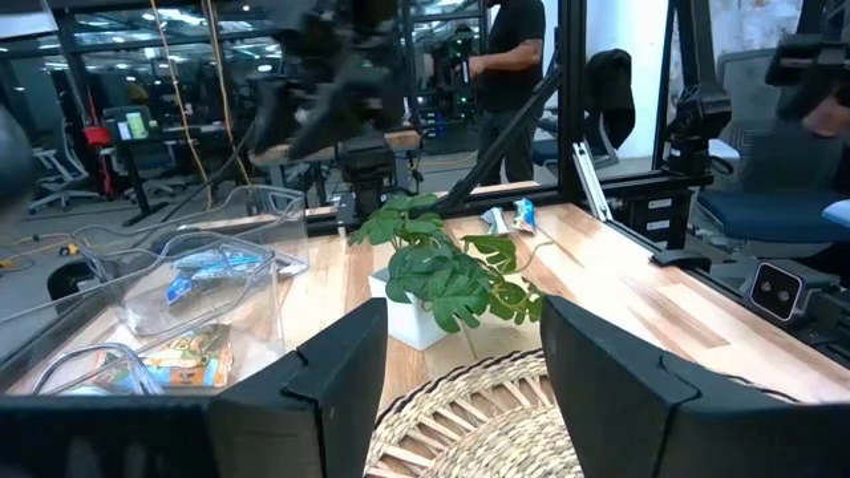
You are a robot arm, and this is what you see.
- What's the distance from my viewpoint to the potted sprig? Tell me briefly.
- I'd say 33.2 centimetres.
